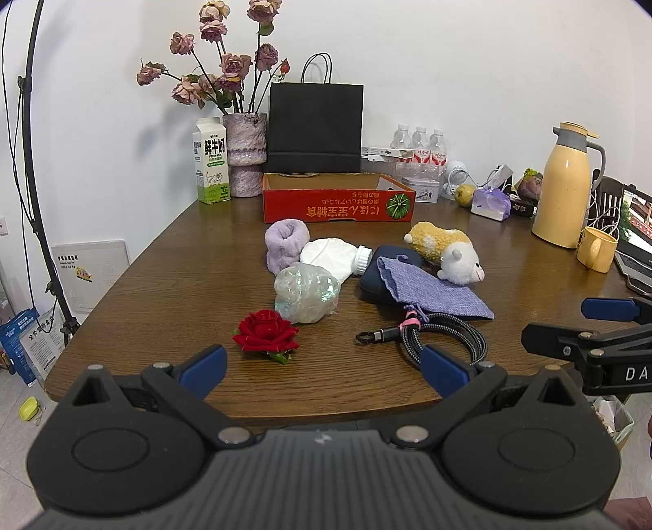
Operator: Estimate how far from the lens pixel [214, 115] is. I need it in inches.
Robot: Roughly 31.5 inches.
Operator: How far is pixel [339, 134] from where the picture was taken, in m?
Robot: Roughly 0.768 metres.
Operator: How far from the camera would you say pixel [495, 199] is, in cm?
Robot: Roughly 73.1 centimetres.
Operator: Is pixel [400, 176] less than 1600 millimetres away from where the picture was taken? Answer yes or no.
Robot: Yes.
